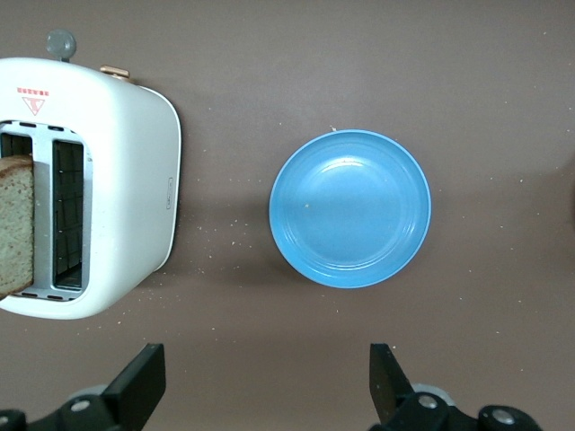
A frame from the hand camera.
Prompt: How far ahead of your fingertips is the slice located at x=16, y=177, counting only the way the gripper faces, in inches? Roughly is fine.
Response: 4 inches ahead.

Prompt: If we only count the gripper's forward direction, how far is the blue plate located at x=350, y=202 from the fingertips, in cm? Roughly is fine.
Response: Something like 29 centimeters.

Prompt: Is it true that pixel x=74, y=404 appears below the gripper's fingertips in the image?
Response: Yes.

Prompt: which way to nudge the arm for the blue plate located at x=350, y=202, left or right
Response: I'm going with right.

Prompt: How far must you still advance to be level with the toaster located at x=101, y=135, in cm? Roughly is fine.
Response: About 12 centimeters, forward only.

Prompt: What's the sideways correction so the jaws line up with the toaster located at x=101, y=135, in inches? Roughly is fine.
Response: 6 inches to the left, approximately.

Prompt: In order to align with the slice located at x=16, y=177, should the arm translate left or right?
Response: It's left for the slice located at x=16, y=177.

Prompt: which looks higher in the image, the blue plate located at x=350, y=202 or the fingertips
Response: In the image, the blue plate located at x=350, y=202 appears higher than the fingertips.

